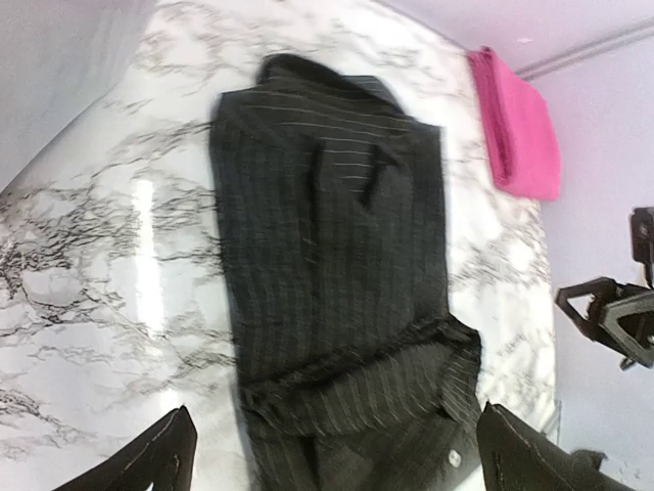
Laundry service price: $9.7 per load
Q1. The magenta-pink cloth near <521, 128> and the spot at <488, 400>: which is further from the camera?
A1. magenta-pink cloth near <521, 128>

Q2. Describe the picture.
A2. A dark striped garment lies partly folded on a white marble-patterned surface, with a bright pink folded item near the far edge and black gripper parts at the edges of the view.

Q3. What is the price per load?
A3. The price is $9.7 per load.

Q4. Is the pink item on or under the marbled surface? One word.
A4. On

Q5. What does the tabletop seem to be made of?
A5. It looks like white marble with grey veins, or a marble-patterned surface.

